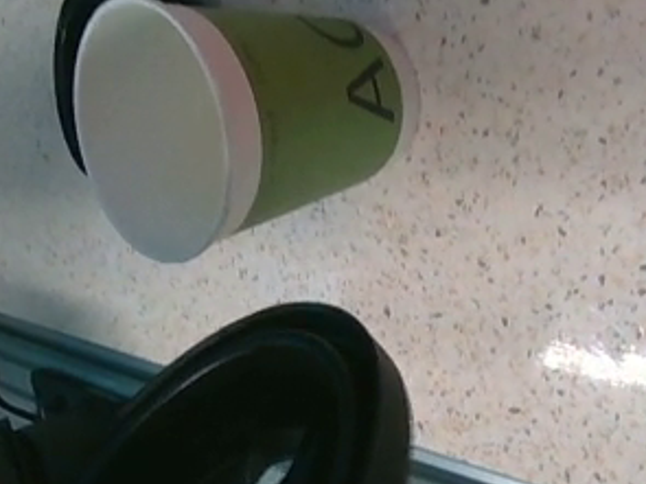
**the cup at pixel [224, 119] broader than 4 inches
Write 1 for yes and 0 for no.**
0

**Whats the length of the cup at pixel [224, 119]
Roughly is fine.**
approximately 12 centimeters

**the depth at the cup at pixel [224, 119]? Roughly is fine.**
approximately 26 centimeters

